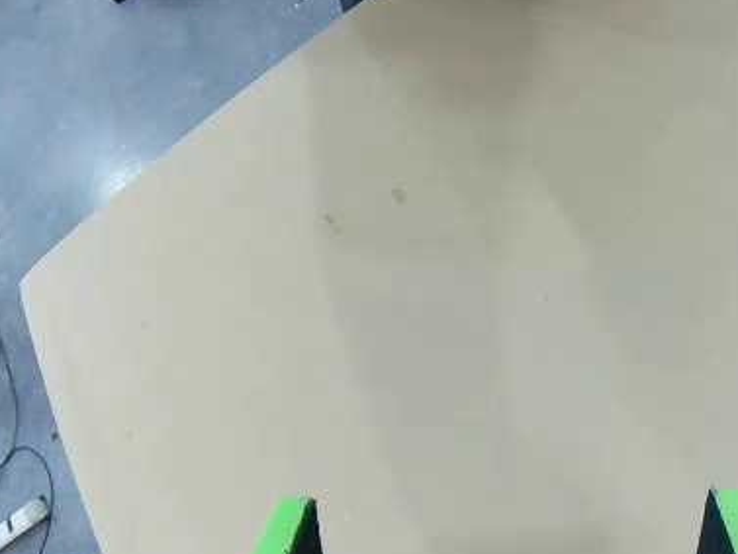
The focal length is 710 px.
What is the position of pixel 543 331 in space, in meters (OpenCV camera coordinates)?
(0.114, 0.036, 0.455)

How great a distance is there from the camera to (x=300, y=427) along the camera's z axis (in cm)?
50.4

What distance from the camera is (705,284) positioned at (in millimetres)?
421

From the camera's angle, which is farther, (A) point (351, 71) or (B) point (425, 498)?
(A) point (351, 71)

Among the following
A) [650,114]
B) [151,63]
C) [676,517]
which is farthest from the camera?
[151,63]

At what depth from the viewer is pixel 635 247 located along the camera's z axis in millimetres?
445

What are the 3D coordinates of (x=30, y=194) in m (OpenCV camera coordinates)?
(-1.045, -0.253, 2.004)

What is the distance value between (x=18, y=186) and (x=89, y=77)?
1.346ft

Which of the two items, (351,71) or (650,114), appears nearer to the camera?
(650,114)

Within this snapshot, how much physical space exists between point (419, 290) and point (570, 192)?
0.414 feet

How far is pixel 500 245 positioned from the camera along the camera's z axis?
0.483 meters

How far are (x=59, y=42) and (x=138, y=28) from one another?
380 millimetres

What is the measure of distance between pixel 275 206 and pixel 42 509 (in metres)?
1.455

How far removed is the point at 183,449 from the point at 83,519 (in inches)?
50.78

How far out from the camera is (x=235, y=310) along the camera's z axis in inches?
21.75

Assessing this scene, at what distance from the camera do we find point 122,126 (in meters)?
1.919

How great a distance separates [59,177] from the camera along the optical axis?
1.966 metres

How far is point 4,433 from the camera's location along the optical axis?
5.836 ft

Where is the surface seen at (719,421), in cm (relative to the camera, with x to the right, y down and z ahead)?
(21.6, 9.0, 39.4)

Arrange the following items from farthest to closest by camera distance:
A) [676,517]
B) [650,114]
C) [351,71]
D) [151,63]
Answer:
[151,63]
[351,71]
[650,114]
[676,517]

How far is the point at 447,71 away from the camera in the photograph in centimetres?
54.0

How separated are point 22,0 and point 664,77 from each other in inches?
104.64
